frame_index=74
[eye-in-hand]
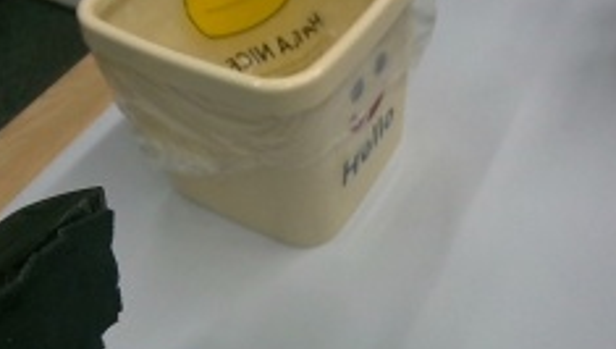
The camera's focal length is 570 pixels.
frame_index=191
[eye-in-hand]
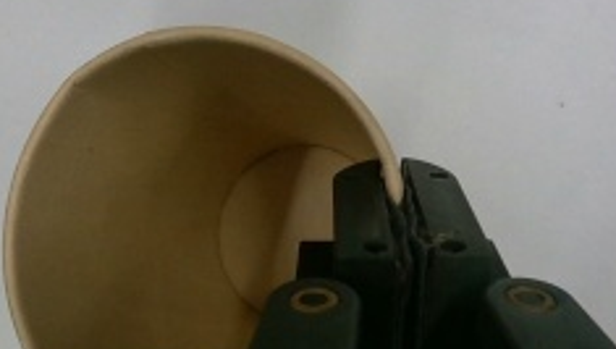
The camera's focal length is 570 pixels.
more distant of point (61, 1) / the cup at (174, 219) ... point (61, 1)
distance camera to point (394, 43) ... 7.3 inches
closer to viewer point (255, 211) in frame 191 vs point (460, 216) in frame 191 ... point (460, 216) in frame 191
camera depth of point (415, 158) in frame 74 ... 16.8 inches
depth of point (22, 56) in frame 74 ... 72.1 inches
